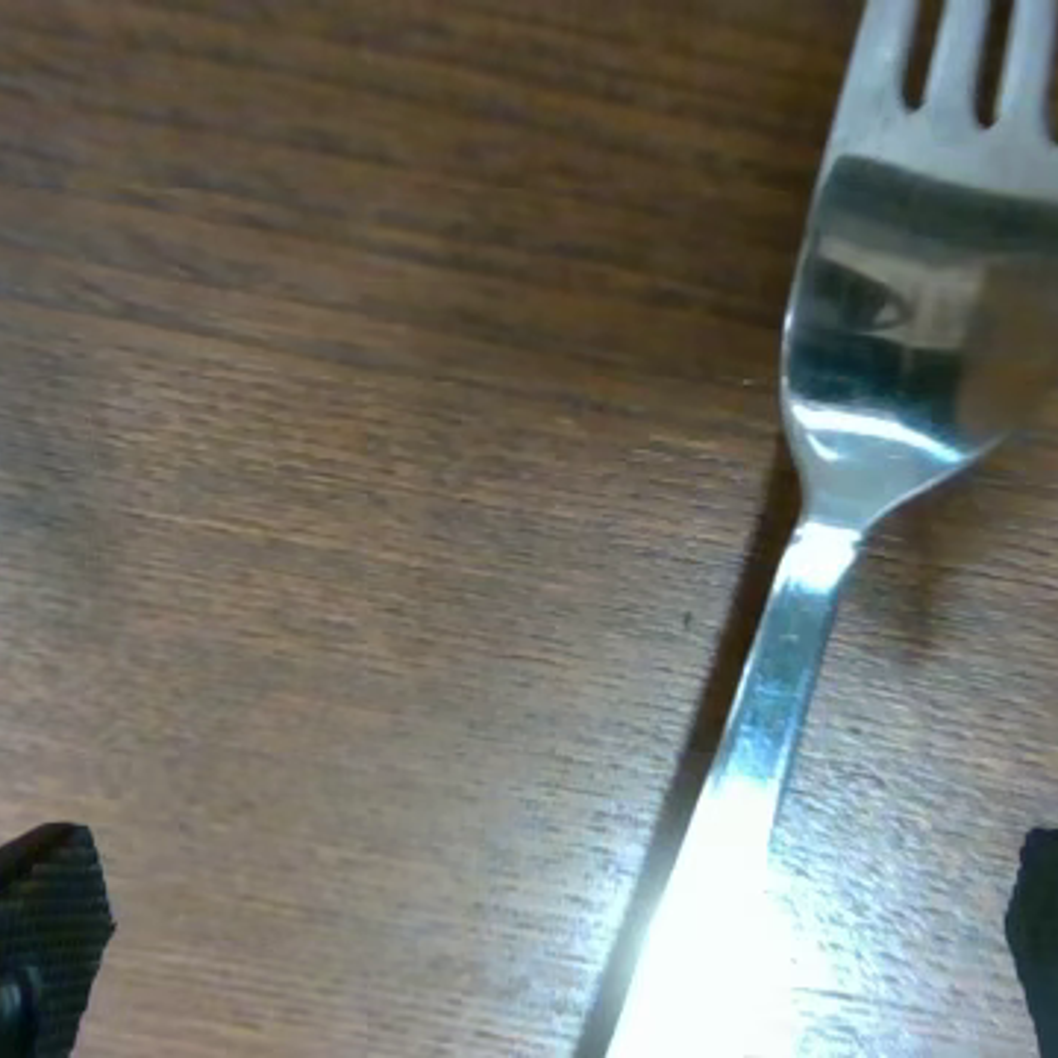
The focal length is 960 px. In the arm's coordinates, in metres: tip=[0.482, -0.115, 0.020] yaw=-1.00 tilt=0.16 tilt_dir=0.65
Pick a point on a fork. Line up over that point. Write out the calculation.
Fork: at (956, 204)
Spot straight below the gripper: (549, 744)
Error right in the image: about 0.037 m
Error up in the image: about 0.064 m
Image right, in the arm's axes = (cos(yaw), sin(yaw)) = (cos(-1.00), sin(-1.00)) = (0.540, -0.841)
Image up, in the arm's axes = (-sin(yaw), cos(yaw)) = (0.841, 0.540)
Move = error right * image right + error up * image up = 0.037 * (0.540, -0.841) + 0.064 * (0.841, 0.540) = (0.074, 0.003) m
Target = tip + move = (0.482, -0.115) + (0.074, 0.003) = (0.556, -0.112) m
Distance to move = sqrt(0.074^2 + 0.003^2) = 0.074 m
Lined up before the move (within 0.02 m)? 0.074 >= 0.02, so no
